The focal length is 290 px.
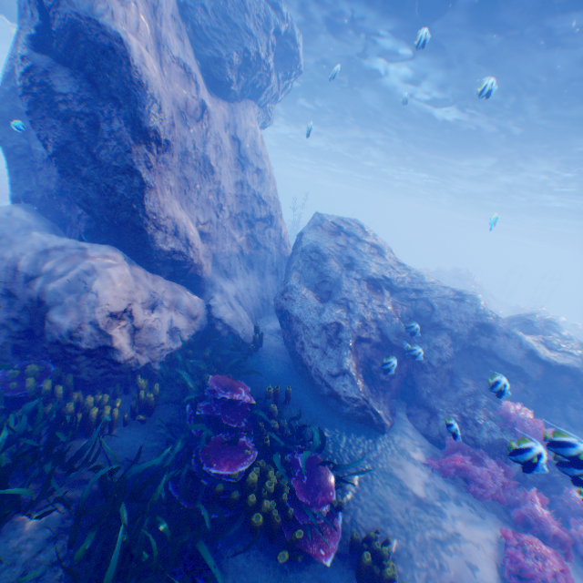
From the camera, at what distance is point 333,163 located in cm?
3919

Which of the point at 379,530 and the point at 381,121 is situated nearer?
the point at 379,530

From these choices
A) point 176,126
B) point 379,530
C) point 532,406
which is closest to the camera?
point 379,530

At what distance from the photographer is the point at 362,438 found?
6.58 metres

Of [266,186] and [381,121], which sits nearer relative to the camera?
[266,186]

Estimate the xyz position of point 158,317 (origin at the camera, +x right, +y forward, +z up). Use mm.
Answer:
(-3025, 6652, -592)

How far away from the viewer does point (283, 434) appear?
537 cm

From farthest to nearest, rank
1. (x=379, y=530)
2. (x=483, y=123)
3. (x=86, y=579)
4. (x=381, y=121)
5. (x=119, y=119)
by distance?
(x=381, y=121) → (x=483, y=123) → (x=119, y=119) → (x=379, y=530) → (x=86, y=579)

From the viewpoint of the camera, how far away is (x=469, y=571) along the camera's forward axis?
15.8ft

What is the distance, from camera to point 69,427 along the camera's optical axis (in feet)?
16.2

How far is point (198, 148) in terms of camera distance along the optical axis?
332 inches

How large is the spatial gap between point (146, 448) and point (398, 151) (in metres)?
28.3

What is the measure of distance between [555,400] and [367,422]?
6.70 meters

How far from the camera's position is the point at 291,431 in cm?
526

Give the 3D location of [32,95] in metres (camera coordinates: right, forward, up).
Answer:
(-5.04, 5.67, 3.82)

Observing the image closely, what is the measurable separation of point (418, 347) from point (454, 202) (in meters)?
41.1

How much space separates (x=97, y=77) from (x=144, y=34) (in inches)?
62.5

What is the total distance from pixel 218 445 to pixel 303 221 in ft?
136

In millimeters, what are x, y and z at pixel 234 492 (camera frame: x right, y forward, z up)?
(-840, 4301, -2964)

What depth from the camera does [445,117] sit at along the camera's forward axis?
16844 mm

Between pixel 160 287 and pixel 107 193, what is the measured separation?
2294 mm

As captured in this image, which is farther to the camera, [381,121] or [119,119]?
[381,121]

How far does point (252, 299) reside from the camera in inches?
408
